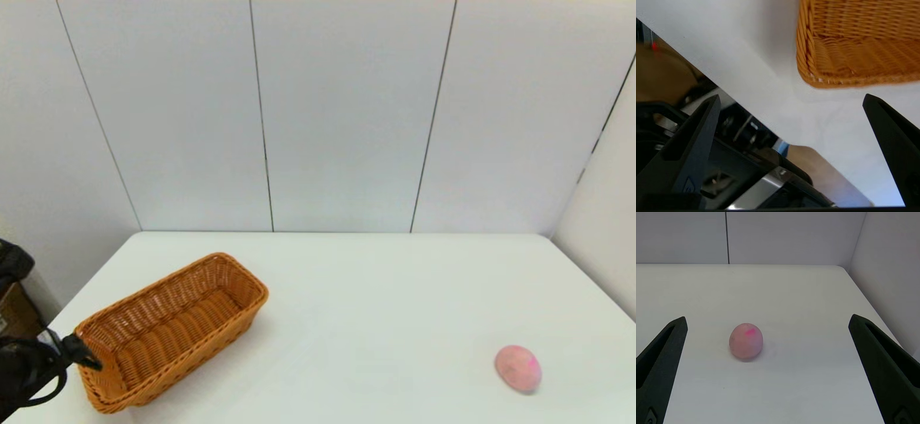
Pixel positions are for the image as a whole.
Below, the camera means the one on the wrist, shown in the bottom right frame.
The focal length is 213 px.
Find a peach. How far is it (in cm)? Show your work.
Location: (746, 341)
Edges: (728, 342), (763, 342)
Apparent size = 763 - 728 = 35 px
True size ≈ 5.5 cm
Distance from the camera = focal length · true size / apparent size = 213 · 5.5 / 35 = 33.5 cm
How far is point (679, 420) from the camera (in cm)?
28.0
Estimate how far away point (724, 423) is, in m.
0.275
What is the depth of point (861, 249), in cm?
60.6
